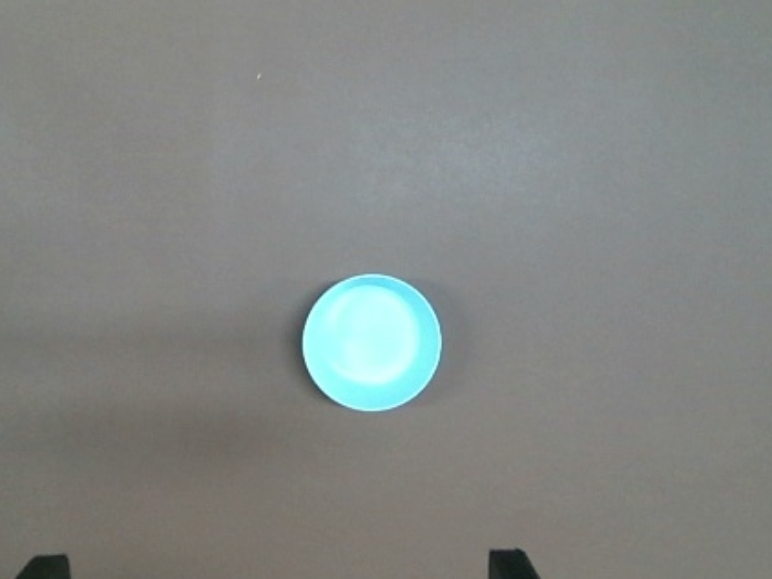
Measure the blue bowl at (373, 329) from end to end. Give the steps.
Real span ≈ 12.2 cm
Edge pixels: (303, 342), (440, 342)
Apparent span = 440 - 303 = 137 px
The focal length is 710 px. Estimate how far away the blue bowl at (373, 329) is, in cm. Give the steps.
Depth = focal length · real span / apparent span = 710 · 12.2 / 137 = 63.2 cm
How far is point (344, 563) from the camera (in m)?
0.687
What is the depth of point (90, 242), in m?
0.649
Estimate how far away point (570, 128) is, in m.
0.635
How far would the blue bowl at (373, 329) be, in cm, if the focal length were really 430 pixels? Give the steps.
Depth = focal length · real span / apparent span = 430 · 12.2 / 137 = 38.3 cm
